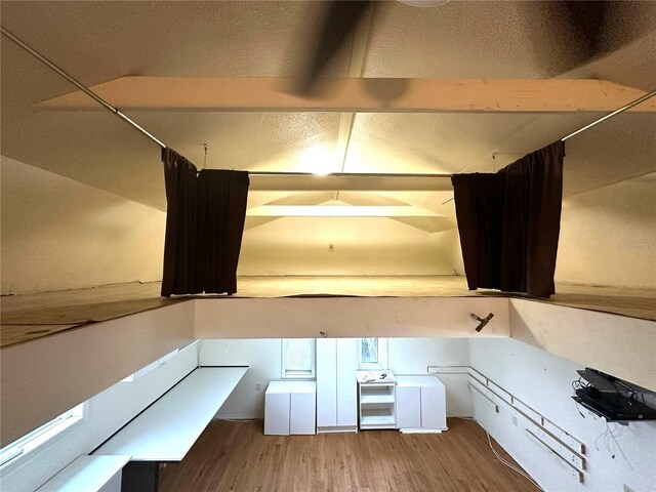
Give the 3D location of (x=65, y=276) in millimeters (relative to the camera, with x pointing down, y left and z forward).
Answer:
(261, 2271, 2496)

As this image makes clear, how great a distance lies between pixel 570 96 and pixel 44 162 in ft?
11.0

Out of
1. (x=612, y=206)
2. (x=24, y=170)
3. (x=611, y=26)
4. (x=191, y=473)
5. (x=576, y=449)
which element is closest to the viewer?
(x=611, y=26)

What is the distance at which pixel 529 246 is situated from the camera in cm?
212

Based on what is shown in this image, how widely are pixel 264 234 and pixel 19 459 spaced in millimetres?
4067

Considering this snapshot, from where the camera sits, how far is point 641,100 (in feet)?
4.60

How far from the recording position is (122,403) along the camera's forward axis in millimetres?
3348

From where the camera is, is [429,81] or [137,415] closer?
[429,81]

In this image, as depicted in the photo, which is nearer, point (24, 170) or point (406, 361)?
point (24, 170)

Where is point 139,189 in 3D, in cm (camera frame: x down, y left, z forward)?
(-59, 194, 298)

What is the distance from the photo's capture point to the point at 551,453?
11.5 ft

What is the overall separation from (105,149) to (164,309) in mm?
1311

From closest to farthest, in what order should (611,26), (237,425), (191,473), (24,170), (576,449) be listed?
(611,26), (24,170), (576,449), (191,473), (237,425)

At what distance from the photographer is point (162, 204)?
3623 millimetres

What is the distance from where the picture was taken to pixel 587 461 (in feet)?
9.93

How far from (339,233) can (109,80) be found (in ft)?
14.3

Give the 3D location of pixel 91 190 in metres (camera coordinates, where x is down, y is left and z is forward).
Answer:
(-0.50, 2.11, 2.58)

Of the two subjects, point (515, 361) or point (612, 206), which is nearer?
point (612, 206)

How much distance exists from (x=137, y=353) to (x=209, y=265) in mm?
971

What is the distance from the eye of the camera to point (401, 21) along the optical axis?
138 centimetres

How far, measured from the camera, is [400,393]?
509 centimetres

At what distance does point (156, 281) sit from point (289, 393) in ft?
9.47

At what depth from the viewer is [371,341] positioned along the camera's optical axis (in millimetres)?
5758
